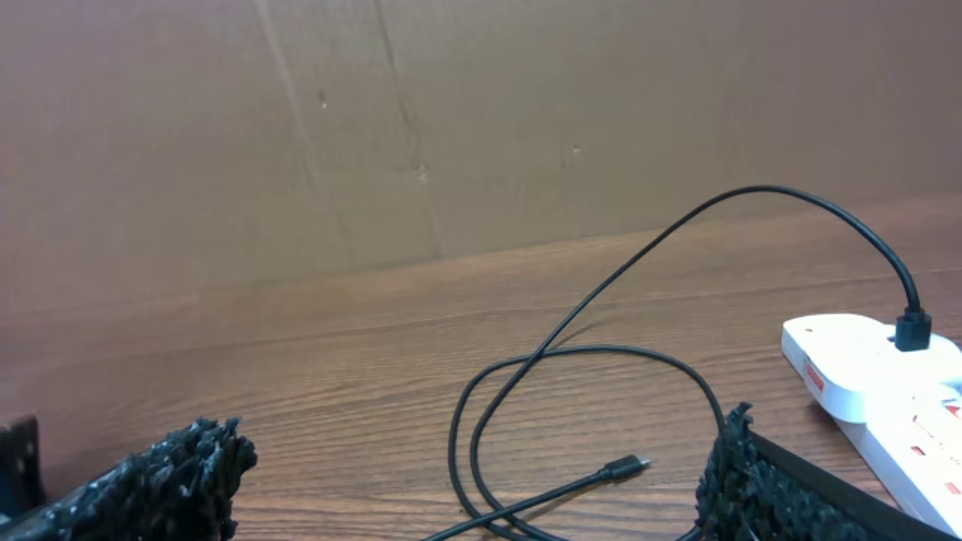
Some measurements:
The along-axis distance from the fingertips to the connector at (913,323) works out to fifteen centimetres.
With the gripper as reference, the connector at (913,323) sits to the right.
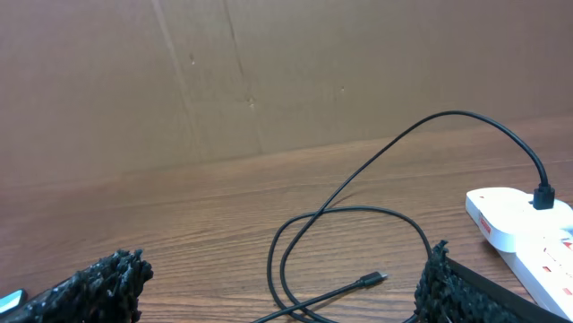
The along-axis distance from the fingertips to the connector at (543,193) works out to fifteen centimetres.
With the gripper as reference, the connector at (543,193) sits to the right.
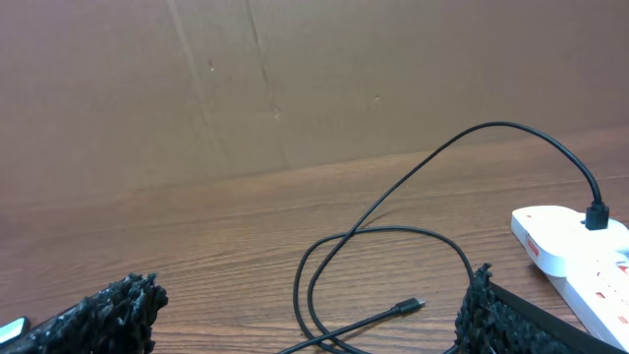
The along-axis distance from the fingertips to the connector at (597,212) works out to fifteen centimetres.
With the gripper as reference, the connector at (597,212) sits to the right.
